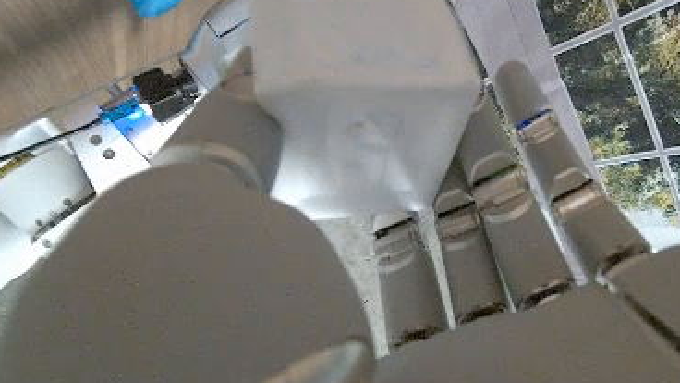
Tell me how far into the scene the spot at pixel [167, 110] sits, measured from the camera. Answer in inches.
14

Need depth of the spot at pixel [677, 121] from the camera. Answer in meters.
0.51

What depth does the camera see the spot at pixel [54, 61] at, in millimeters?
486

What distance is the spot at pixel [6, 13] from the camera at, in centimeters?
37

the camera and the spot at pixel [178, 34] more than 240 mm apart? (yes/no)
yes

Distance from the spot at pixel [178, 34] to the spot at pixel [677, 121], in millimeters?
697

